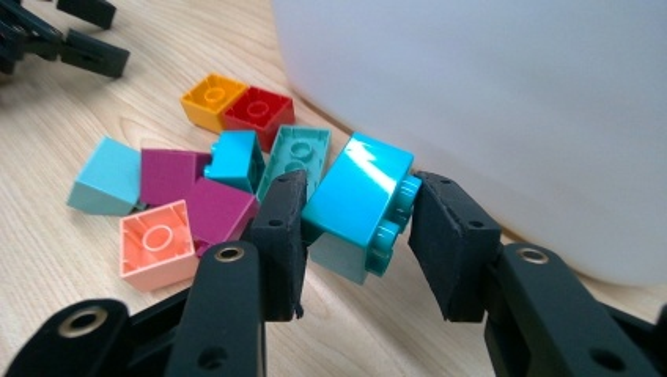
Query: Would a robot be mistaken if it reported that the glossy turquoise square brick at 235,168 appears left of the teal square toy brick at 107,184 in the camera image?
Result: yes
Query: If a laser dot intended for the glossy turquoise square brick at 235,168 fell on the teal square toy brick at 107,184, would the dot be off to the right or left of where it should be?
Result: left
